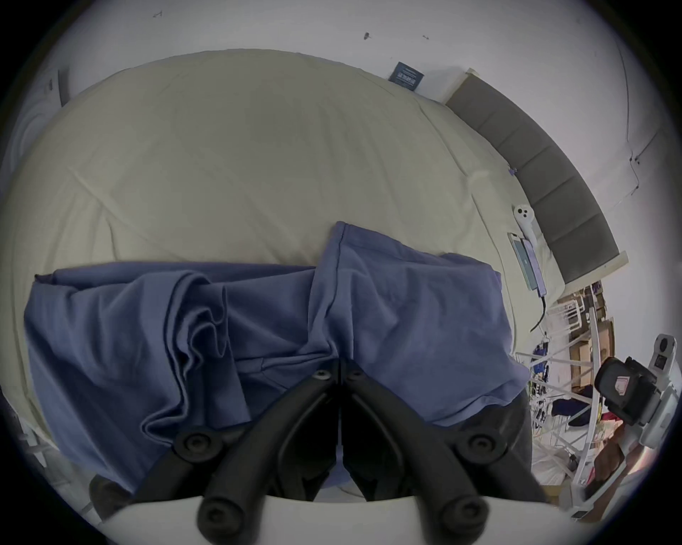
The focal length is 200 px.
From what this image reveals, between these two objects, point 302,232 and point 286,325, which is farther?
point 302,232

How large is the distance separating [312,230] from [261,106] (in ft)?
0.712

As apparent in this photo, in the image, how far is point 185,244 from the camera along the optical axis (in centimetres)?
11.3

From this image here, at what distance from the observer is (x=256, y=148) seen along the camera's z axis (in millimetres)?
165

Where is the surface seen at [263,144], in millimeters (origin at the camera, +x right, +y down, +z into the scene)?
(-81, -133, 171)

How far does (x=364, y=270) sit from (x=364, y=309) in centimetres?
2.9

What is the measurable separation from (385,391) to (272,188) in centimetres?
16.4

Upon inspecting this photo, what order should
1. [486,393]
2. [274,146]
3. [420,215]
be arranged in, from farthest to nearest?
[420,215] → [274,146] → [486,393]

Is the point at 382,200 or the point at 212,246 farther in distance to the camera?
the point at 382,200

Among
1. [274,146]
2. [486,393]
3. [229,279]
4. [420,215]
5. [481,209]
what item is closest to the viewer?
[229,279]

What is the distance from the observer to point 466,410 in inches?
4.95

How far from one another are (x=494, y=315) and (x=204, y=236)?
0.263 meters

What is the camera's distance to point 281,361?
10.5cm

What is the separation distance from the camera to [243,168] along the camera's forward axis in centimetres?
15.1

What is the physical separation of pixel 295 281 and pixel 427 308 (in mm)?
102

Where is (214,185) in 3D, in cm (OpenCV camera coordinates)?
(-10.4, -7.3, 13.5)

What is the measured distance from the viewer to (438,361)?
0.137 metres

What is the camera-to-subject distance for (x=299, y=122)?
0.207 metres

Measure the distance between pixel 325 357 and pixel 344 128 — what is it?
0.933ft

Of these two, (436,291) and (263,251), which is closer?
(263,251)

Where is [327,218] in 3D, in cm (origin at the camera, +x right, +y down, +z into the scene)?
(-1.2, -4.6, 16.4)

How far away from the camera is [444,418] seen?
0.123 meters

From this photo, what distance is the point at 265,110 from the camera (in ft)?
0.648
